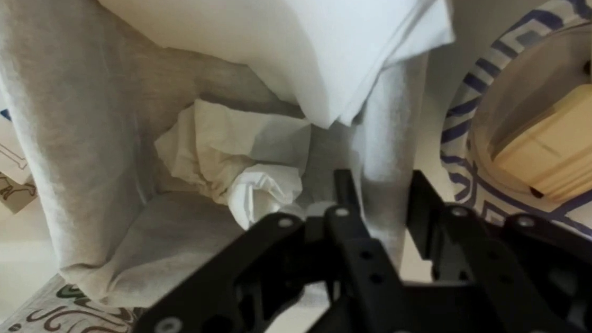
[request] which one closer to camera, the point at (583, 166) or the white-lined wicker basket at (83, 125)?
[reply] the white-lined wicker basket at (83, 125)
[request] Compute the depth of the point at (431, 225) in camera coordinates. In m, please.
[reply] roughly 0.135 meters
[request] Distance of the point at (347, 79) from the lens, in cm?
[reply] roughly 15.1 centimeters
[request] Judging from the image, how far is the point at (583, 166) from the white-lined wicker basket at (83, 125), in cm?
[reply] roughly 25.5 centimeters
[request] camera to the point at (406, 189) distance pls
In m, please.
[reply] roughly 0.153 meters
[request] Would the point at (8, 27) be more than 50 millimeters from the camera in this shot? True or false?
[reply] true
